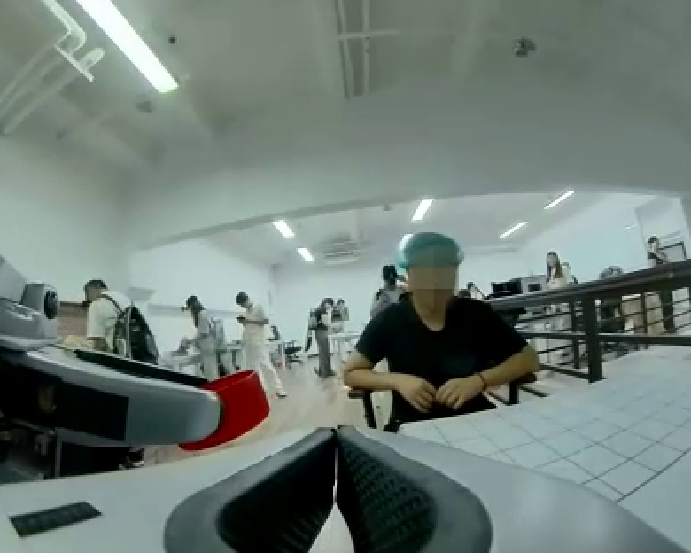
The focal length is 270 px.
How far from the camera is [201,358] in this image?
3.226 metres

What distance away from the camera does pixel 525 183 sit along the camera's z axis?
2.555 m

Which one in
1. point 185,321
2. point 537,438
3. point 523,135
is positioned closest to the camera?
point 537,438

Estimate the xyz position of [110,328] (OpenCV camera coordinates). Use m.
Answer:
(-1.714, 0.358, 1.544)

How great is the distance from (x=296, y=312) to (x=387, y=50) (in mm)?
4702

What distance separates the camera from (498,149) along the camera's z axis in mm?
2555

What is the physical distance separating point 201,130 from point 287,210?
1.404m

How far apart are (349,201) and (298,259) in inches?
126.05

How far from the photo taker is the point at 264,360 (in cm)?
377.6

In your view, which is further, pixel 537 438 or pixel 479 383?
pixel 479 383

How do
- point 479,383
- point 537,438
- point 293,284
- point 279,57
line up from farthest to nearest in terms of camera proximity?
point 293,284
point 279,57
point 479,383
point 537,438

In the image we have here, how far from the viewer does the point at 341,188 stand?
103.02 inches

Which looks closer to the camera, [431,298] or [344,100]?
[431,298]

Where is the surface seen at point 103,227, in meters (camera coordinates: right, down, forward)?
(-2.641, -0.581, 2.314)

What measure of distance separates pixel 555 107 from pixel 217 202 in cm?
400.8

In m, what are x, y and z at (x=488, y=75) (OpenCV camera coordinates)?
(1.635, -2.322, 2.509)

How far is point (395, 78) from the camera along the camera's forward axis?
2.616 meters

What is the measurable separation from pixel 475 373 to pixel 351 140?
2.529 meters

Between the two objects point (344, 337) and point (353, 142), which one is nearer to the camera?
point (353, 142)

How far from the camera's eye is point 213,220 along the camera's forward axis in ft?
8.685

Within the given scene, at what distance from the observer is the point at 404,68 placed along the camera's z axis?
8.198 ft

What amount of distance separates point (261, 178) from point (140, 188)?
1622 millimetres

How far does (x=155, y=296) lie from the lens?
3.016 meters
